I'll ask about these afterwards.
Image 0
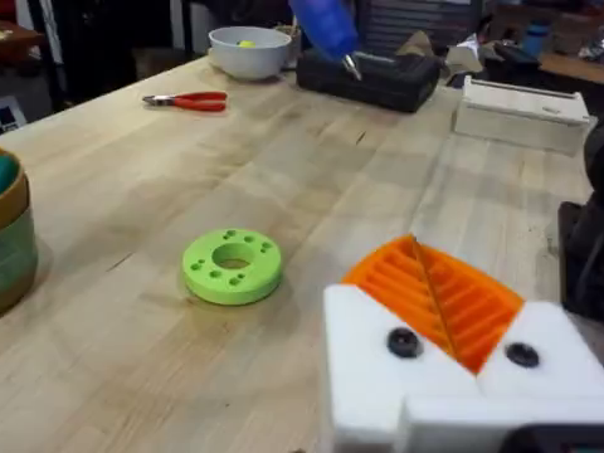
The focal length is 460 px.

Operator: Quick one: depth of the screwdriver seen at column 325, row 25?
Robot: 16.6 in.
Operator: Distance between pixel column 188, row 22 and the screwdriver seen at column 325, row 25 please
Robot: 92.8 in.
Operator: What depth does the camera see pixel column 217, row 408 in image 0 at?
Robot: 12.1 in.
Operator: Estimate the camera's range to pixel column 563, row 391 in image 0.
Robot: 3.9 in.
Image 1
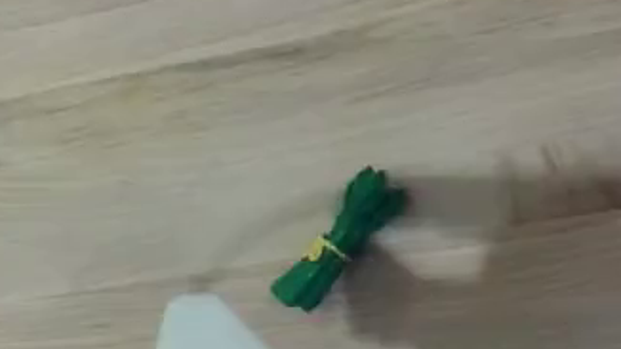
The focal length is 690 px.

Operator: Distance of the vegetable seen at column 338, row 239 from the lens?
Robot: 16.8 in.
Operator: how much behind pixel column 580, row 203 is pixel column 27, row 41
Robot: 4.1 in.
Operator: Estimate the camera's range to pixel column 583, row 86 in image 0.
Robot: 65.4 in.
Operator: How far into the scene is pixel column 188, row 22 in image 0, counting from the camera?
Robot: 98.2 in.
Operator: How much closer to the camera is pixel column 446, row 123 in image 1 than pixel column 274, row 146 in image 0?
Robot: 7.9 in.
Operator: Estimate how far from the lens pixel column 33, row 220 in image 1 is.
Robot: 19.3 in.
